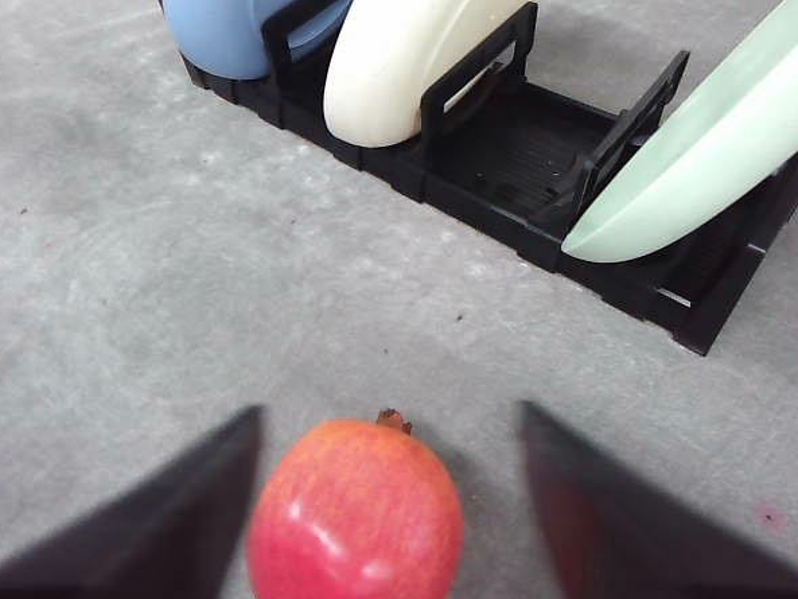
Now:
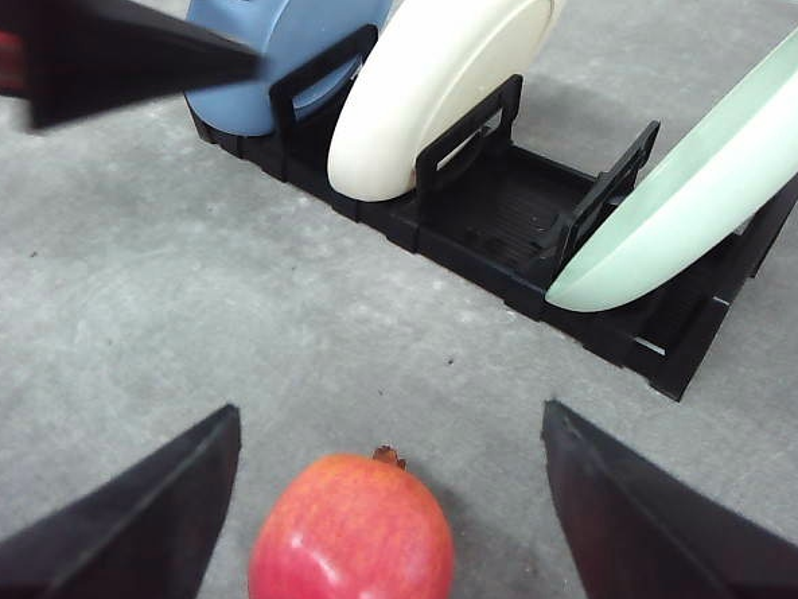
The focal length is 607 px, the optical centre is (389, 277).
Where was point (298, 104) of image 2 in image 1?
[293, 43]
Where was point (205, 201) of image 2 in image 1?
[199, 151]
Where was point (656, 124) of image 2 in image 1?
[684, 55]
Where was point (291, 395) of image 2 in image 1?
[292, 354]
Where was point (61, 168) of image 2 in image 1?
[49, 120]
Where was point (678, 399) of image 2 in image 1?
[704, 353]
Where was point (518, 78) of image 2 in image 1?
[533, 7]
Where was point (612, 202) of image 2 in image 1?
[636, 142]
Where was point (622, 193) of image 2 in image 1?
[646, 132]
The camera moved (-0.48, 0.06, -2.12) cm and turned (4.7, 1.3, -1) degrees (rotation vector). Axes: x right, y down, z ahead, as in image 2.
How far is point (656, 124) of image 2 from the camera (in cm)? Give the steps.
Same point in image 1: (684, 55)
Lens distortion: small
With the camera's turn undone = (684, 55) rotated by (-4.7, -1.3, 1) degrees = (663, 117)
Disparity in x = 663 - 656 = 7 px, too small to triangulate
Depth by eye ~ 35.8 cm
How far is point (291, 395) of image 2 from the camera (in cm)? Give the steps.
Same point in image 1: (292, 354)
Lens distortion: small
With the camera's turn undone = (292, 354) rotated by (-4.7, -1.3, 1) degrees = (275, 404)
Disparity in x = 275 - 291 = -16 px
Pixels from centre = 275 - 389 = -114 px
Depth = (focal length * move right - pixels from centre * move ahead) / disparity = (607 * (-0.48) - (-114) * (-2.12)) / (-16) = (-291.36 - 241.68) / (-16) = -533.04 / (-16) = 33.3 cm
